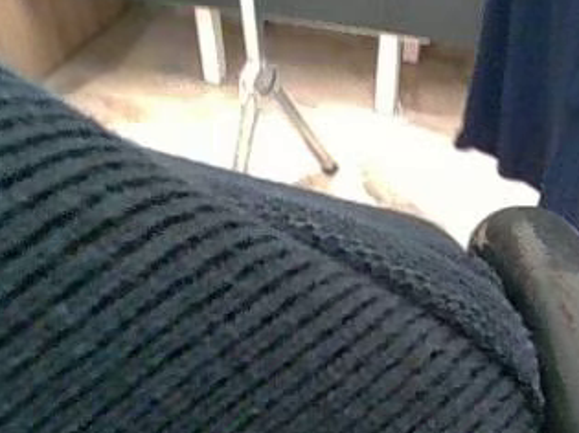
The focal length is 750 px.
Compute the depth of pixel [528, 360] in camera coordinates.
2.4 in
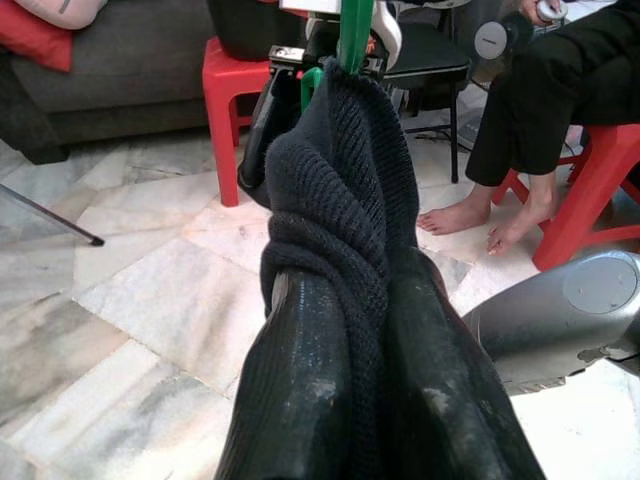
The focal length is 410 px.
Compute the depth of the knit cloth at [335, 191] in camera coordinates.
3.0 in
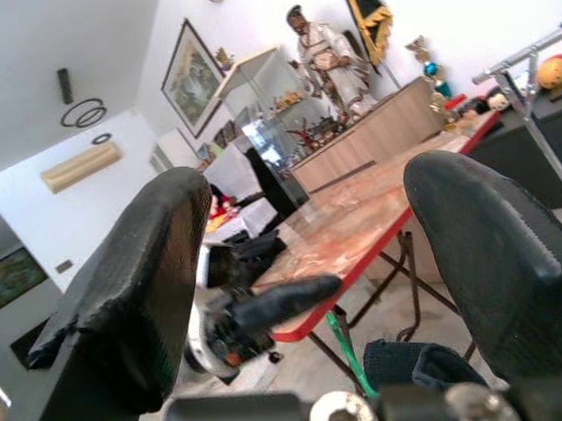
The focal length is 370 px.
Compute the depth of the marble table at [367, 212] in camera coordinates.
32.2 in
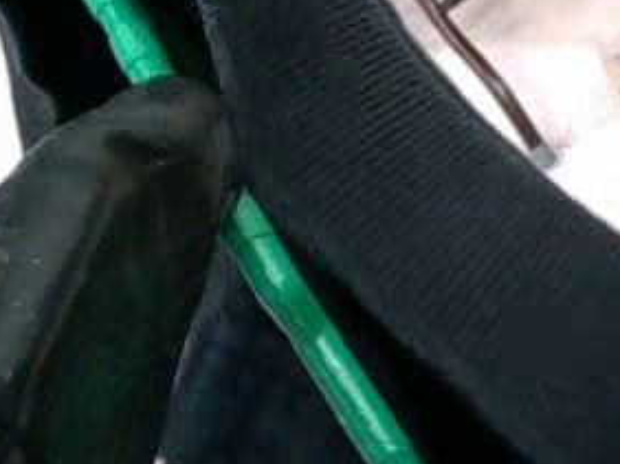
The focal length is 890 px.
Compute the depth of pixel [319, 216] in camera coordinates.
4.0 in
